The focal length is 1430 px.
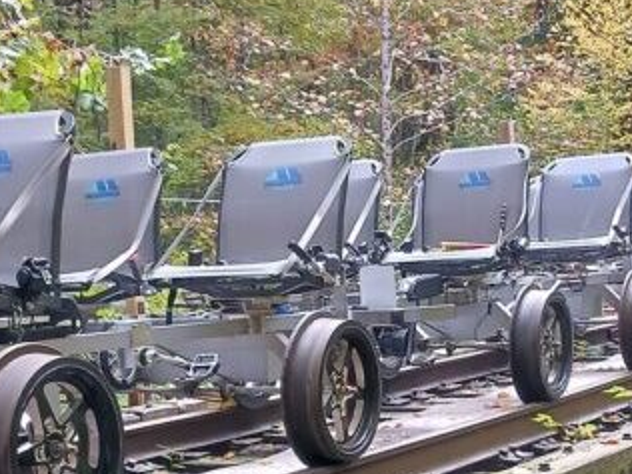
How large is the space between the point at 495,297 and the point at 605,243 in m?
1.62

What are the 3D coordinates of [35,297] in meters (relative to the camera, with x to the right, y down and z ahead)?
(-1.00, 0.21, 5.11)

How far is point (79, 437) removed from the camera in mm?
4675

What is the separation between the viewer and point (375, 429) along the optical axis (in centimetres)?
603

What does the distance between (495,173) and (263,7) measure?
36.1ft

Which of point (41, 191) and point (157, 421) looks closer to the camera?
point (41, 191)

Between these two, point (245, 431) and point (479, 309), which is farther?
point (479, 309)

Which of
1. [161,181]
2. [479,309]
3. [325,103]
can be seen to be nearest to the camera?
[161,181]

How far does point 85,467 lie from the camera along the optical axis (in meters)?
4.67

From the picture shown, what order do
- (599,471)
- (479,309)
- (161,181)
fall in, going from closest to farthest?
(599,471) → (161,181) → (479,309)

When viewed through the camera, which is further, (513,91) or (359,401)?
(513,91)

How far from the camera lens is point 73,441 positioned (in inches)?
185

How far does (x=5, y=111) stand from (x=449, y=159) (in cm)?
302

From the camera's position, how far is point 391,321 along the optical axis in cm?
776

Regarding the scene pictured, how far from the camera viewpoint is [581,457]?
17.6 ft

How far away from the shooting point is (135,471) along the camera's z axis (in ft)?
20.3

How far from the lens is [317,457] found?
5.69 m

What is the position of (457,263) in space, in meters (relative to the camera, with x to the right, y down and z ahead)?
(0.82, 0.15, 8.38)

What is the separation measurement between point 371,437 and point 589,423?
3.86 ft

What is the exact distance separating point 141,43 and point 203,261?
1327 cm

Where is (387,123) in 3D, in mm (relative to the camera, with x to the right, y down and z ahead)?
(816, -1311, 16543)

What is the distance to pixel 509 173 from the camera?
9.56 metres

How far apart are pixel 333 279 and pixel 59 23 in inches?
552
